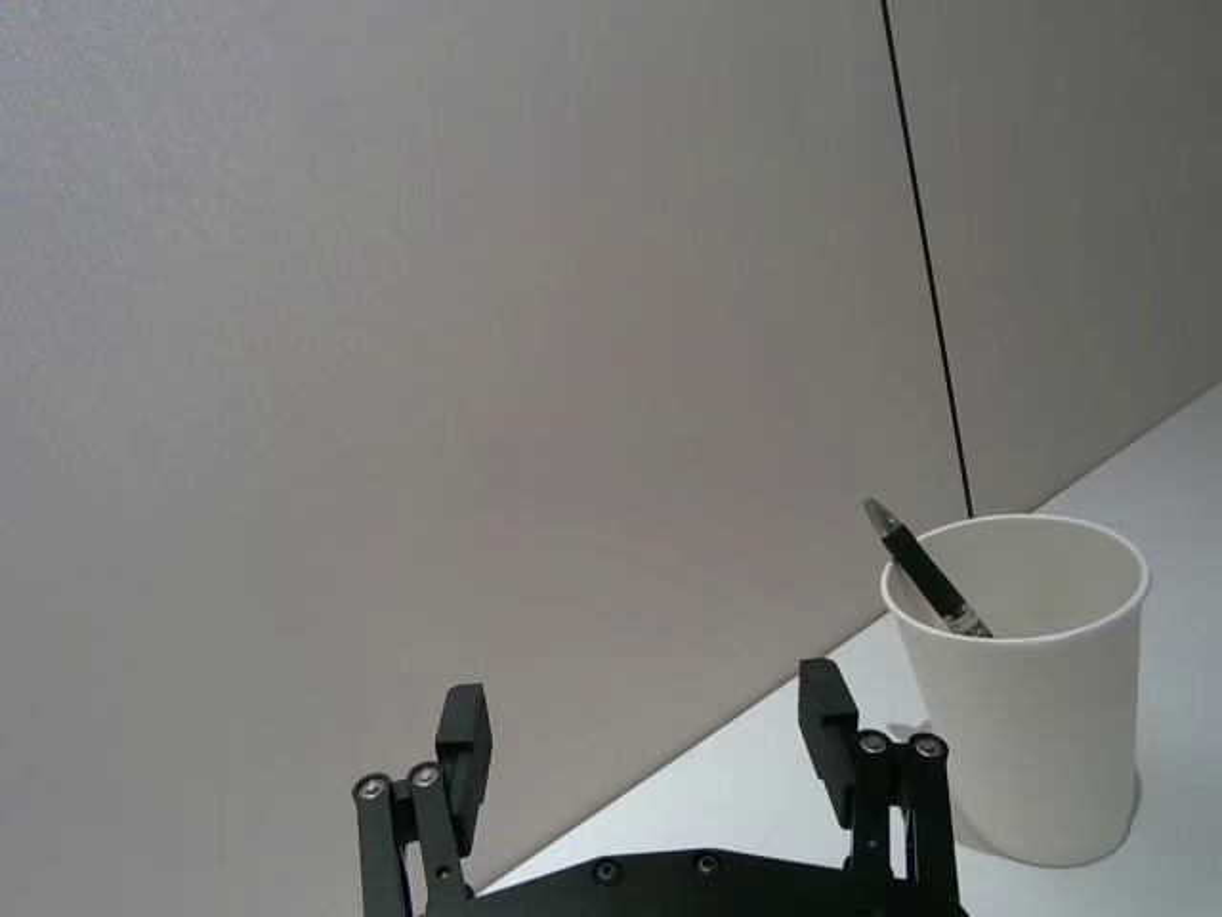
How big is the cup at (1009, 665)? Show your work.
Physical size ≈ 13.1 cm
Edges: (997, 848), (1019, 515)
Size in pixels = √((1019 - 997)² + (848 - 515)²) = 334 px
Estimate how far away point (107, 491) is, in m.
0.268
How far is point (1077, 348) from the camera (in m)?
0.539
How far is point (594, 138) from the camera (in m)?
0.342
